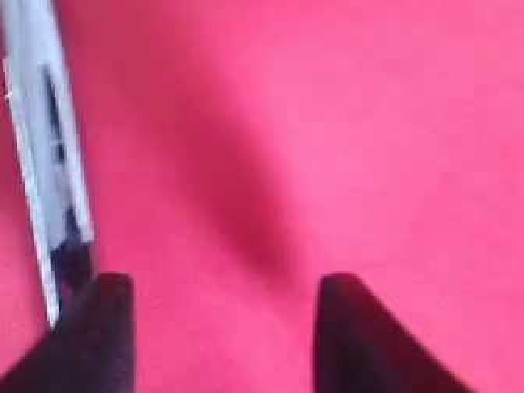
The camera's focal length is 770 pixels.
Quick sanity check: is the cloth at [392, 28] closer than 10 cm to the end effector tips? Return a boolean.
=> True
